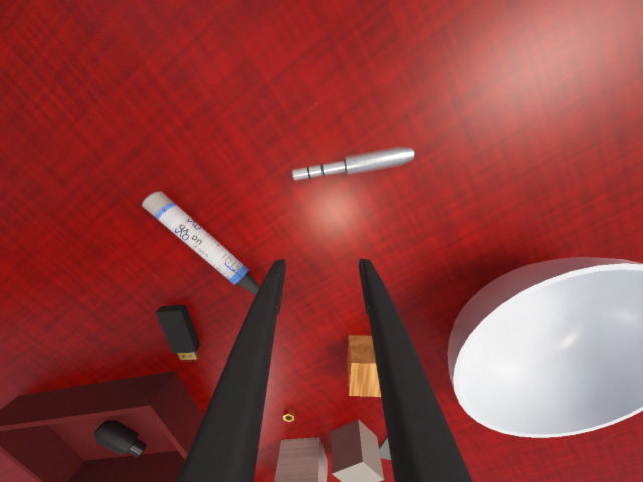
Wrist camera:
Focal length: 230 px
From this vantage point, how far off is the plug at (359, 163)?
Around 11.9 cm
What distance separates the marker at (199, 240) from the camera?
Around 13.7 cm
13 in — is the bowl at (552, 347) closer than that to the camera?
Yes
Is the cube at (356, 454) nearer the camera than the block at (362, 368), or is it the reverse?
The block
